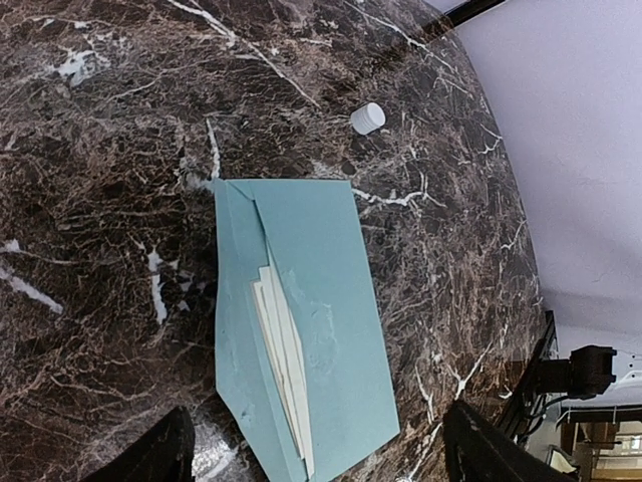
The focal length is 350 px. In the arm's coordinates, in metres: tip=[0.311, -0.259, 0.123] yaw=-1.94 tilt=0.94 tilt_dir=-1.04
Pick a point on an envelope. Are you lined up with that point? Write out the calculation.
Envelope: pixel (304, 384)
Where the gripper would land if lowered straight down: (194, 381)
Offset right in the picture ≈ 0.073 m
Offset up in the picture ≈ -0.005 m
Picture right, in the arm's axes = (cos(yaw), sin(yaw)) = (cos(-1.94), sin(-1.94)) = (-0.361, -0.933)
Picture up, in the arm's axes = (-sin(yaw), cos(yaw)) = (0.933, -0.361)
Move = offset right × picture right + offset up × picture up = 0.073 × (-0.361, -0.933) + (-0.005) × (0.933, -0.361) = (-0.031, -0.066) m
New position = tip + move = (0.311, -0.259) + (-0.031, -0.066) = (0.280, -0.325) m
Distance to move = √((-0.031)² + (-0.066)²) = 0.073 m
Lined up (within 0.02 m)? 0.073 ≥ 0.02, so no
